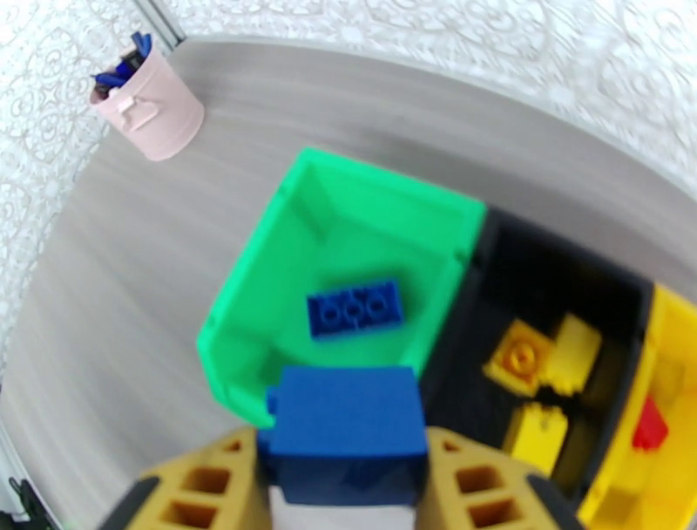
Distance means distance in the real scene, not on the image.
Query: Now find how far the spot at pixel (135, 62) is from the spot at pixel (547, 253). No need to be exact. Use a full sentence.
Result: distance from the spot at pixel (547, 253) to the spot at pixel (135, 62) is roughly 17 in
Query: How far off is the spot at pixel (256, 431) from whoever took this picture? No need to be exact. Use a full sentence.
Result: From where the picture was taken, the spot at pixel (256, 431) is about 3 in away.
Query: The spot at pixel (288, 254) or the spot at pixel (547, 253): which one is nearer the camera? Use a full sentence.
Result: Of the spot at pixel (288, 254) and the spot at pixel (547, 253), the camera is closer to the spot at pixel (547, 253).
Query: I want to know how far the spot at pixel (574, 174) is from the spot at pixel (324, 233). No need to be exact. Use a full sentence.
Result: The segment joining the spot at pixel (574, 174) and the spot at pixel (324, 233) has a length of 9 in.
